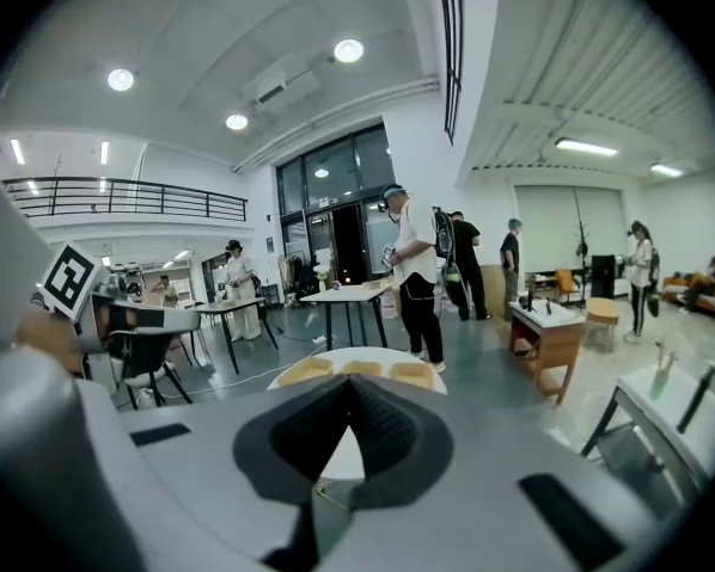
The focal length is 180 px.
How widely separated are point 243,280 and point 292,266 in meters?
1.936

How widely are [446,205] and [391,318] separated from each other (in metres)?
2.462

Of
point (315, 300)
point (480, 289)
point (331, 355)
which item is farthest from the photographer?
point (480, 289)

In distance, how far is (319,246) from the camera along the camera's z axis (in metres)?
4.674

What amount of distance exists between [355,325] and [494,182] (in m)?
3.871

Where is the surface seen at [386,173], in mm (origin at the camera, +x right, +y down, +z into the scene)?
(700, -2643, 3818)

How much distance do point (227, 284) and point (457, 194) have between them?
14.519ft

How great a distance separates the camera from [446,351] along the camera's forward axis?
1729mm

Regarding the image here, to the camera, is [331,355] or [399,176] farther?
[399,176]

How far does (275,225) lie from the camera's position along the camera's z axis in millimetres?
4753

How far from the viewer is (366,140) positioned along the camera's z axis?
12.615 ft

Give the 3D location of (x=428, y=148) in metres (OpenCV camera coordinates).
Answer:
(1.516, -2.893, 3.124)

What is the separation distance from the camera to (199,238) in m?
3.759

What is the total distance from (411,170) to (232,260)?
3.811 metres

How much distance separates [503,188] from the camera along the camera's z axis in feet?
9.041

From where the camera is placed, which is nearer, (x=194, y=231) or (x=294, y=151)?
(x=194, y=231)

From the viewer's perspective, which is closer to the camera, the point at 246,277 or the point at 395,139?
the point at 246,277

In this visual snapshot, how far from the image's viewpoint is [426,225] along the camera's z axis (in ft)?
3.895

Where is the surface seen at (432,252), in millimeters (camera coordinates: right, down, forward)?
(568, -253, 1306)

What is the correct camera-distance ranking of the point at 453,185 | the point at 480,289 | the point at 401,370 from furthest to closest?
the point at 453,185, the point at 480,289, the point at 401,370

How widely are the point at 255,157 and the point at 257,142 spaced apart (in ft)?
1.831

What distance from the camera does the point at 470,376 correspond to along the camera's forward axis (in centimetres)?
126.2

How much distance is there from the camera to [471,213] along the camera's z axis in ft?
10.101
